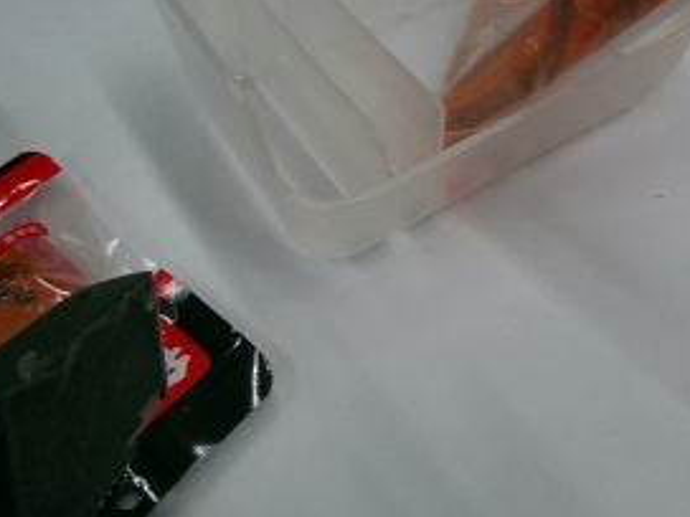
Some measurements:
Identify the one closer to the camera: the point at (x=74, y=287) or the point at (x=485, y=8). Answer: point at (x=74, y=287)
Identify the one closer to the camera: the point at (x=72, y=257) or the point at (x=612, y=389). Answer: point at (x=612, y=389)
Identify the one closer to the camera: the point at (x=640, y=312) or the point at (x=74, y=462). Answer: point at (x=74, y=462)
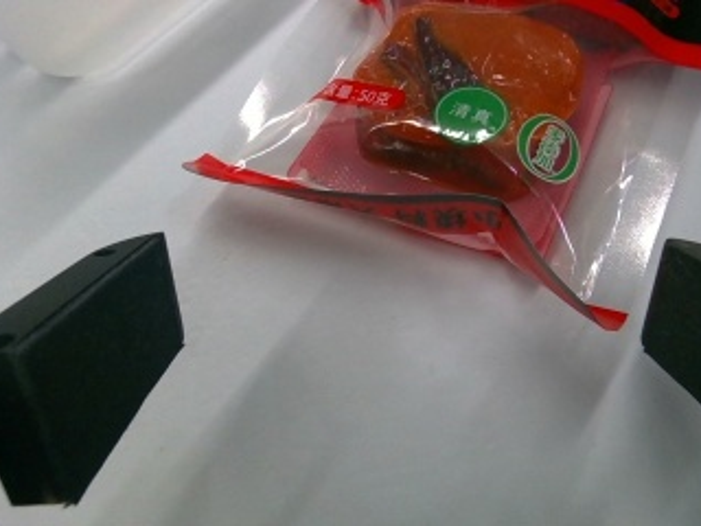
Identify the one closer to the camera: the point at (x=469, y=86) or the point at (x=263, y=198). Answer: point at (x=469, y=86)
